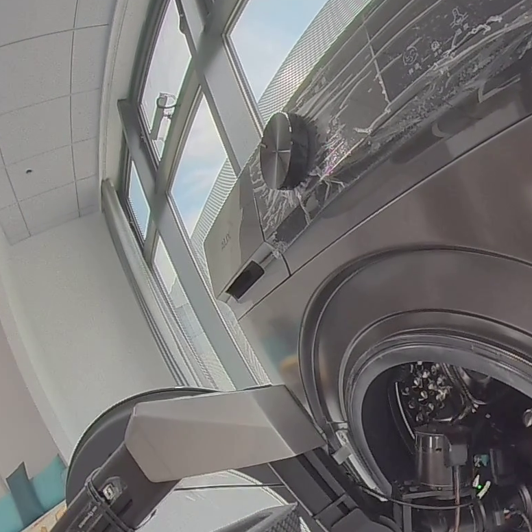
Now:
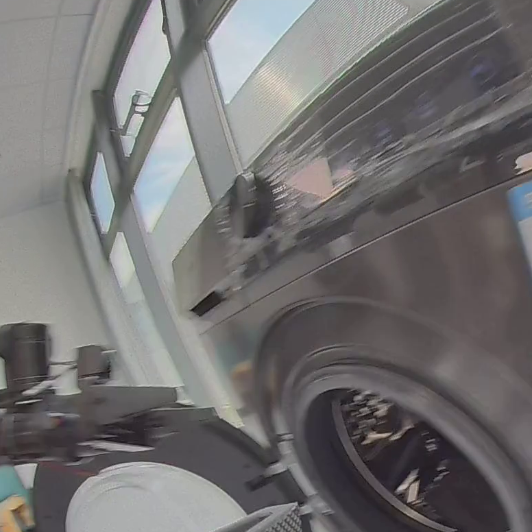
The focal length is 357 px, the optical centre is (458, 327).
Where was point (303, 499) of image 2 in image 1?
[361, 494]
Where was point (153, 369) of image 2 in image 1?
[204, 370]
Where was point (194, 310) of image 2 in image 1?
[231, 290]
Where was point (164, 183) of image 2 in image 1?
[201, 189]
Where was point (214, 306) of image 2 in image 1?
[254, 282]
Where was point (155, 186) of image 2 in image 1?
[192, 193]
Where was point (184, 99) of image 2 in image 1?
[210, 96]
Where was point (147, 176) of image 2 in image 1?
[183, 183]
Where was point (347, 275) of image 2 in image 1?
[415, 215]
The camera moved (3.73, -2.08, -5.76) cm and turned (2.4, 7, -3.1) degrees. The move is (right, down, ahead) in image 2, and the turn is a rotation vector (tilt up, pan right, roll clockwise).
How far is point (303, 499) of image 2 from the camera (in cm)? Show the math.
Match in image 1: (361, 494)
Lens distortion: too large to triangulate
Depth ≈ 46.5 cm
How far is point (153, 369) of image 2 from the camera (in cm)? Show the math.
Match in image 1: (204, 370)
Lens distortion: too large to triangulate
Depth ≈ 261.7 cm
